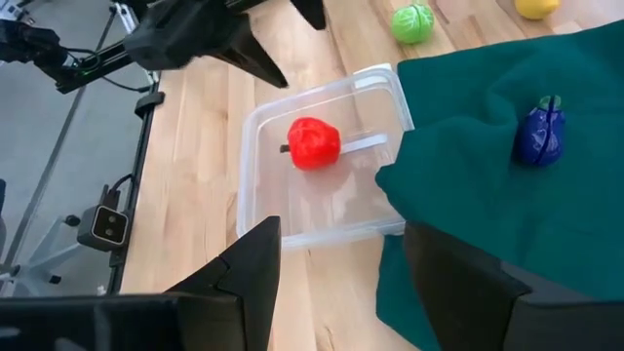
<question>If a box is put right beside the red tomato located at (313, 146) on its right-hand side in the picture, is it horizontally closer to the purple eggplant than the red tomato located at (313, 146) is?</question>
<answer>Yes.</answer>
<question>If the image's left-right axis were kept as is, which side of the red tomato located at (313, 146) would the purple eggplant be on: left or right?</question>
<answer>Right.</answer>
<question>If the teal cloth located at (538, 214) were slid sideways to the farther side edge of the photo, which edge would it reach, right or left?</question>
<answer>Left.</answer>
